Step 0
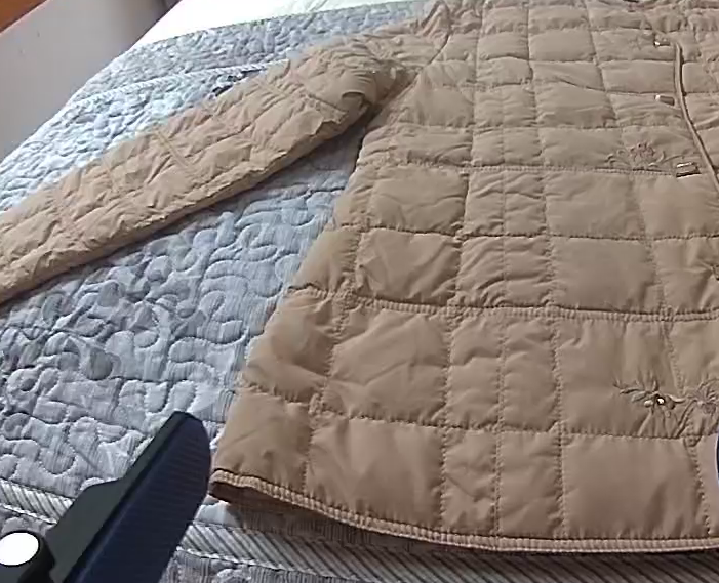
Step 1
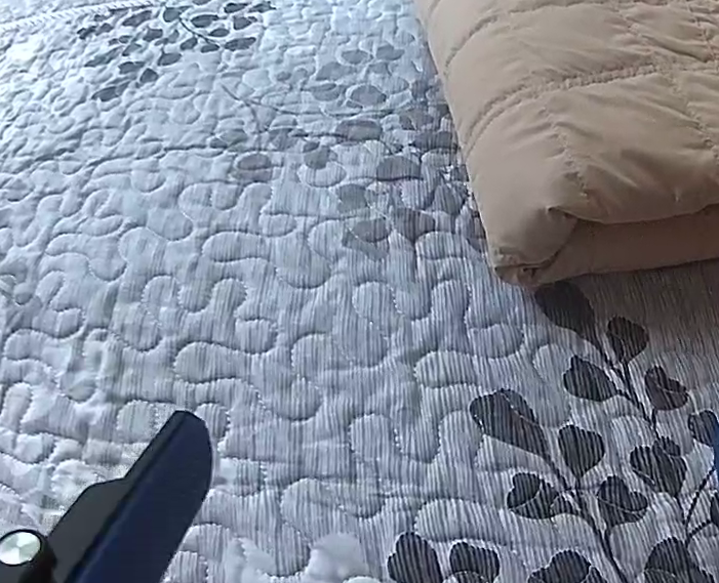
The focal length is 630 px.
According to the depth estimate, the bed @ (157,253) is 306 mm from the camera.
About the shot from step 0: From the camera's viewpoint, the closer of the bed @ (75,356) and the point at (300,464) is the point at (300,464).
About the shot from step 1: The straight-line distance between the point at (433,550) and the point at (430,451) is 39 mm.
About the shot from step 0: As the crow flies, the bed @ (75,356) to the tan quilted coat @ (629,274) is 325 mm.
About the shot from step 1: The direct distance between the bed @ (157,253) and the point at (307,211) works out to 79 mm.
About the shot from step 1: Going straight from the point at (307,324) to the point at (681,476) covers 165 mm.
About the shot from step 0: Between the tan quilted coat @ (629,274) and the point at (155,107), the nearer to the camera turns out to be the tan quilted coat @ (629,274).
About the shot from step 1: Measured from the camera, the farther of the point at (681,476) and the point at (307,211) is the point at (307,211).
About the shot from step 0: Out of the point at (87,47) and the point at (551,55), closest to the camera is the point at (551,55).
